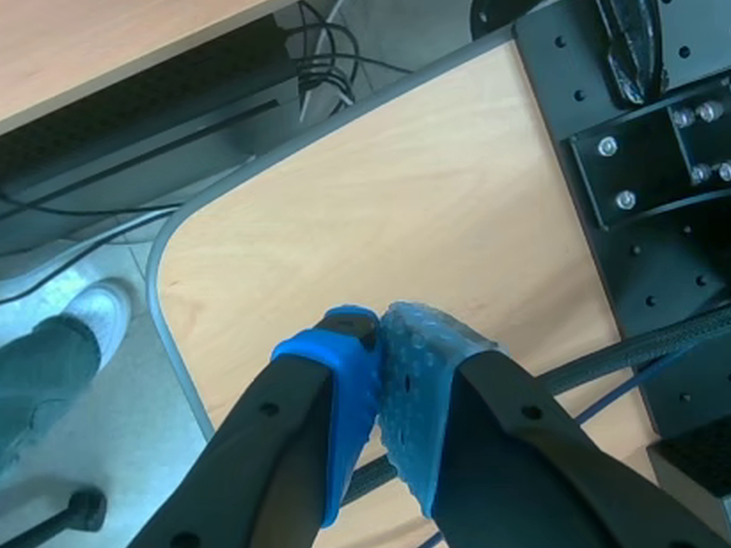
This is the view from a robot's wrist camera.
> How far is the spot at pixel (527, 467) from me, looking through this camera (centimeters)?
8.6 cm
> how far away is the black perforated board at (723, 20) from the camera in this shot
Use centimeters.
38.7 cm
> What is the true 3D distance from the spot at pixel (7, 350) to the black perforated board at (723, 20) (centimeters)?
85.9 cm
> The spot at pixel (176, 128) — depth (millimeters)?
573 mm
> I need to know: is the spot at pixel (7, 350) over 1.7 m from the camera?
no
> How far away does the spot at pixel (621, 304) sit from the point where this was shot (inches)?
15.8 in
